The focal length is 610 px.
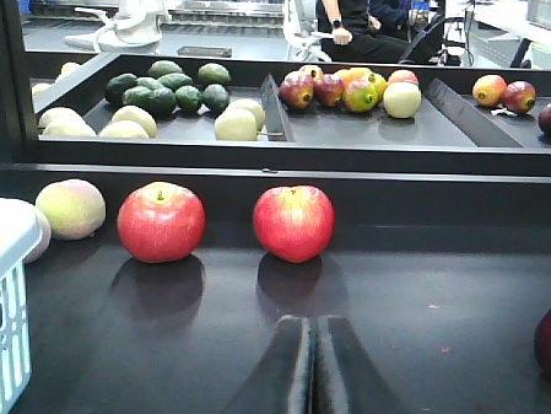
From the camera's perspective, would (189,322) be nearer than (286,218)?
Yes

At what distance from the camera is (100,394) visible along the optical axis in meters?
0.520

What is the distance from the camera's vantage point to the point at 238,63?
5.222ft

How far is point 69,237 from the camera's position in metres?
0.769

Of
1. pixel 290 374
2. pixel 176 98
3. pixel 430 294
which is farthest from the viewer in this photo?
pixel 176 98

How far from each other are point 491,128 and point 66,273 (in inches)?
32.49

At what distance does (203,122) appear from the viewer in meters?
1.294

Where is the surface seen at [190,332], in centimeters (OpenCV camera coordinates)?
(-8.3, 12.3, 60.4)

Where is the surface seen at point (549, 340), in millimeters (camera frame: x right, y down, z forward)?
(235, 116, 513)

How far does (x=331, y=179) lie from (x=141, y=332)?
33.7cm

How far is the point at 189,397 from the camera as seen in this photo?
0.517 m

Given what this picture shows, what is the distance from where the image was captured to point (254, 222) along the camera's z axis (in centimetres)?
74.0

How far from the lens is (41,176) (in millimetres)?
821

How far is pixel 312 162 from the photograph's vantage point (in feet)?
3.044

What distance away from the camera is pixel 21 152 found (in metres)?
0.871

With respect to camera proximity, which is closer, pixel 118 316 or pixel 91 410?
pixel 91 410

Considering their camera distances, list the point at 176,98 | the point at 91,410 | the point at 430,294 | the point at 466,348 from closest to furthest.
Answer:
the point at 91,410
the point at 466,348
the point at 430,294
the point at 176,98

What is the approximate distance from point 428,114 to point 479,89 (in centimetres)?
16.1

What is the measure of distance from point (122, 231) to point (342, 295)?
26.1 centimetres

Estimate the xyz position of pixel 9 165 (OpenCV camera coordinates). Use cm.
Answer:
(-35.2, -5.5, 83.7)

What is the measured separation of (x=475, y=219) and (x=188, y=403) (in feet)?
1.656

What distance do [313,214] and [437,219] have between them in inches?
8.93
